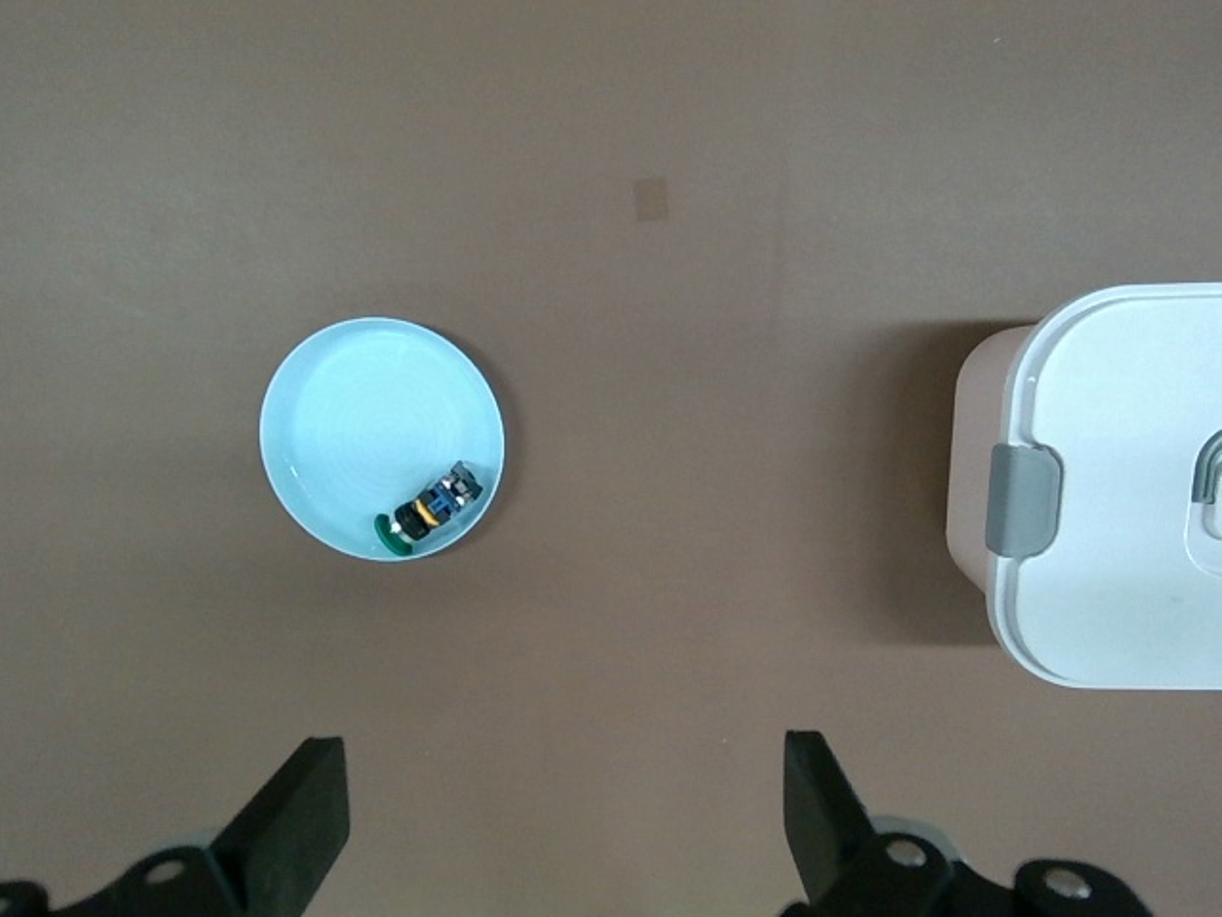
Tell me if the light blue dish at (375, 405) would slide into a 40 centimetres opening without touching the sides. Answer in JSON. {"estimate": true}
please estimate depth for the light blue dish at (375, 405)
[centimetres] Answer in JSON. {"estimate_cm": 56.3}
